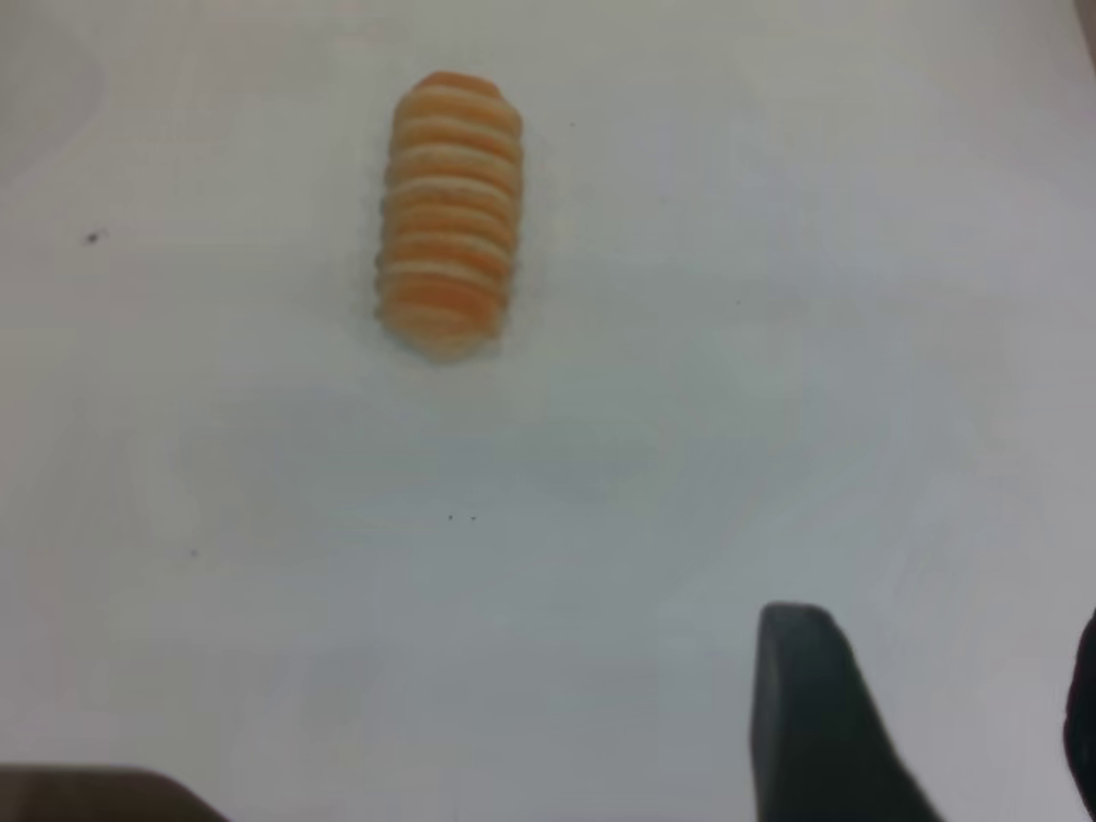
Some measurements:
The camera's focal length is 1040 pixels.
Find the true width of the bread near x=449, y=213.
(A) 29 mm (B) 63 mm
B
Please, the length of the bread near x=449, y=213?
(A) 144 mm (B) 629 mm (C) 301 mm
A
